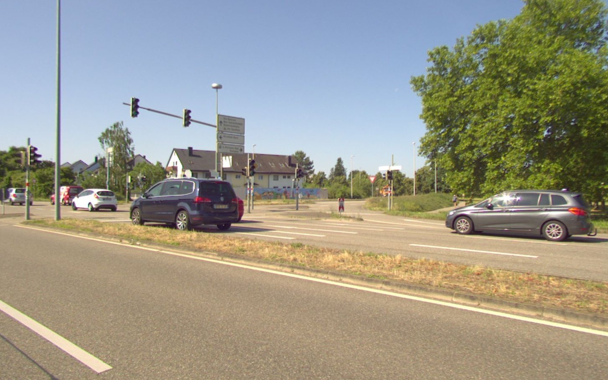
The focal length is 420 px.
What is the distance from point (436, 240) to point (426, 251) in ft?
9.97

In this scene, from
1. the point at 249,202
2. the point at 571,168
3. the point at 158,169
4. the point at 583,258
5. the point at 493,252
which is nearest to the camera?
the point at 583,258

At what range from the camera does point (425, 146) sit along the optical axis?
35.9 meters

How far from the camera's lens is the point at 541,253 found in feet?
32.3

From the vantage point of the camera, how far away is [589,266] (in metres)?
7.93

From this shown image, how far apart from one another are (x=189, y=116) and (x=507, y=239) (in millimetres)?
21254

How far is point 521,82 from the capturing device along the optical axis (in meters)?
26.3

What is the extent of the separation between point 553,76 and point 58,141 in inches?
1009

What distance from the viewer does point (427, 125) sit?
35024mm

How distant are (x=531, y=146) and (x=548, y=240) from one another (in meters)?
14.3

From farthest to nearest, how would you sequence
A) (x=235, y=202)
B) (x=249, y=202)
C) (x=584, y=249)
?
(x=249, y=202) → (x=235, y=202) → (x=584, y=249)

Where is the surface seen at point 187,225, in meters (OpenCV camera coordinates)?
(-3.63, 1.08, 12.90)

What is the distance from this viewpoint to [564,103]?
77.1 feet

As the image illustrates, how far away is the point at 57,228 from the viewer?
13.9 metres

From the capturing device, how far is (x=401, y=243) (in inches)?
449

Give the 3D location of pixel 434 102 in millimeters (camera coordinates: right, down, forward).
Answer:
(9362, -6095, 29980)

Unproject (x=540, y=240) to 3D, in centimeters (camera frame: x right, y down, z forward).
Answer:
(737, 153, 1322)

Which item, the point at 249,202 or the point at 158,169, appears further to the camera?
the point at 158,169

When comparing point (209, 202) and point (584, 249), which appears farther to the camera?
point (209, 202)

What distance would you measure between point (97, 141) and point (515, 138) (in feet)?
211

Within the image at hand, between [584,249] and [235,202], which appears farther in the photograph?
[235,202]

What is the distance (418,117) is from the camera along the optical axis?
30531mm

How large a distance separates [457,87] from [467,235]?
71.7 ft
